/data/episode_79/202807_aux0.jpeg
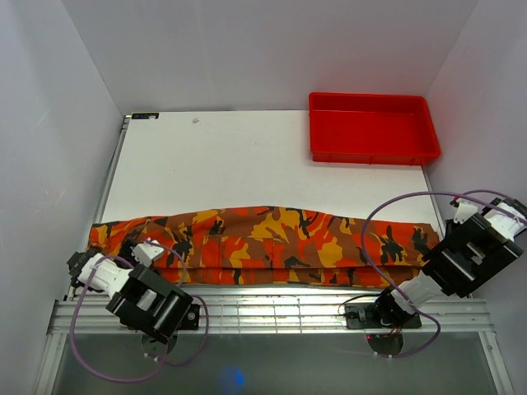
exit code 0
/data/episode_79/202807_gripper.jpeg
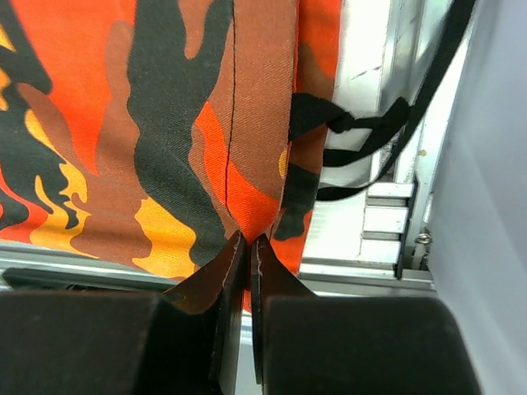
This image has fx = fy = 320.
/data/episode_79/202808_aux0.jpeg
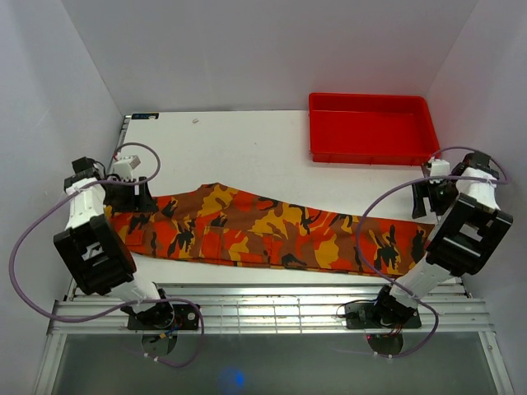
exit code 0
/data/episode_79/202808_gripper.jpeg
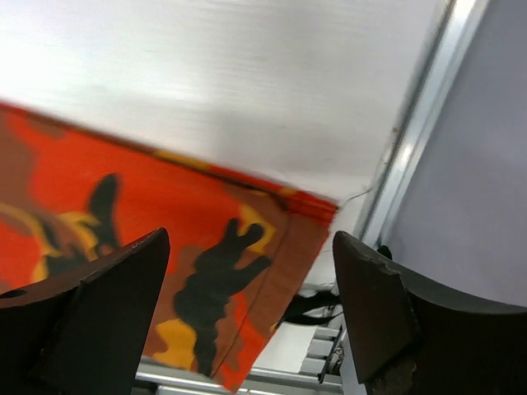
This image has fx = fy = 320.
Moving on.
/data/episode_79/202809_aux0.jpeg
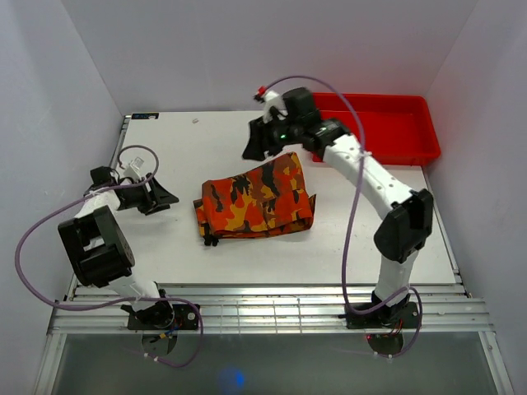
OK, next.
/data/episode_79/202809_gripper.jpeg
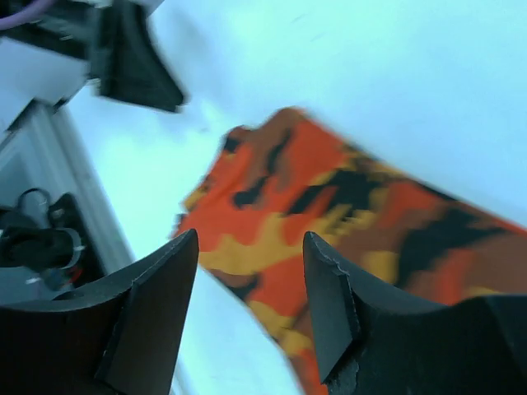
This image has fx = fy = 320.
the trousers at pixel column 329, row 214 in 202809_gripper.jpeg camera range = 36 cm.
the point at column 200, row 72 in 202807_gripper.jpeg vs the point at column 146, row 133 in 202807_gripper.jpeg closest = The point at column 200, row 72 in 202807_gripper.jpeg.
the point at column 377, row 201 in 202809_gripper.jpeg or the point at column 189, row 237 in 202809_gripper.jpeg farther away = The point at column 377, row 201 in 202809_gripper.jpeg.
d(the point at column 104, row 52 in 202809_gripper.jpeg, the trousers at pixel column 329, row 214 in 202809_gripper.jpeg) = 29 cm.
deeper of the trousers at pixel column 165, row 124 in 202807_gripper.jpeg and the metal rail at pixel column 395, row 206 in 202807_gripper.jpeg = The metal rail.
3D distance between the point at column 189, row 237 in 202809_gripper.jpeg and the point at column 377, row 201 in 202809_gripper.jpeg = 26 cm.
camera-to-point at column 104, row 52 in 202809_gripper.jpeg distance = 33 cm.
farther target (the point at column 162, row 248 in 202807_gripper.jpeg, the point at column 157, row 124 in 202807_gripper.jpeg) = The point at column 162, row 248 in 202807_gripper.jpeg.
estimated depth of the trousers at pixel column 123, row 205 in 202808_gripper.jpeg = 20 cm.
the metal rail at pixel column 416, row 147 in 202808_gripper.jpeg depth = 20 cm.
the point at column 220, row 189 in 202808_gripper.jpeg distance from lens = 19 cm.
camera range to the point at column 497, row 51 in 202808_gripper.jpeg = 15 cm.
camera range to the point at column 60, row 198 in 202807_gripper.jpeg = 18 cm.
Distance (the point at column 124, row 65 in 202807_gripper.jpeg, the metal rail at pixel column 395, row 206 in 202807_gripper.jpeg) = 17 cm.
